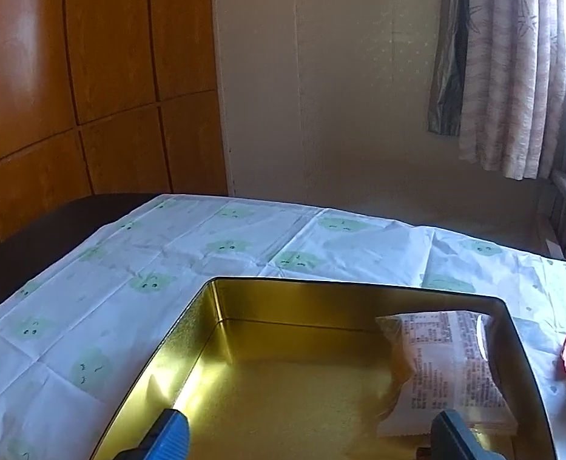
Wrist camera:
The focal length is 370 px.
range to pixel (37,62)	88.4 cm.
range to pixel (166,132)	146.8 cm.
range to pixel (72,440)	24.0 cm.
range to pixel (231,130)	177.6 cm.
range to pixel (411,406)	21.3 cm.
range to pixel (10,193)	90.2 cm.
